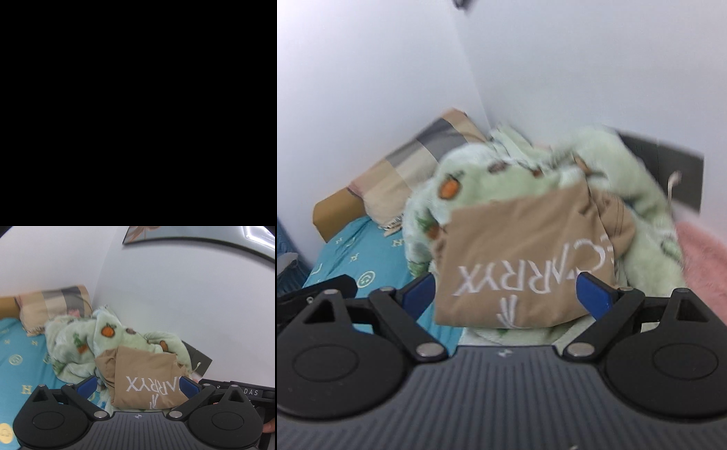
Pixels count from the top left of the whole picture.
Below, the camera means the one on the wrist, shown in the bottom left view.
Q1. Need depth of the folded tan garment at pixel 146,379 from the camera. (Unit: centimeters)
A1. 34.0 centimeters

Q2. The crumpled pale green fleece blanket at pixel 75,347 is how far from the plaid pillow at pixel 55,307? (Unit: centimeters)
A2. 61.1 centimeters

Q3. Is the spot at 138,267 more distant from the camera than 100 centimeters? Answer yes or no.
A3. no

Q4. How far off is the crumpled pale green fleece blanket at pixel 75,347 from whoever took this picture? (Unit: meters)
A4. 0.426 meters

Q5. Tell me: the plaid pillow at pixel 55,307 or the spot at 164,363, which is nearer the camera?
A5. the spot at 164,363

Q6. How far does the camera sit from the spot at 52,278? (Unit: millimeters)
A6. 834 millimeters

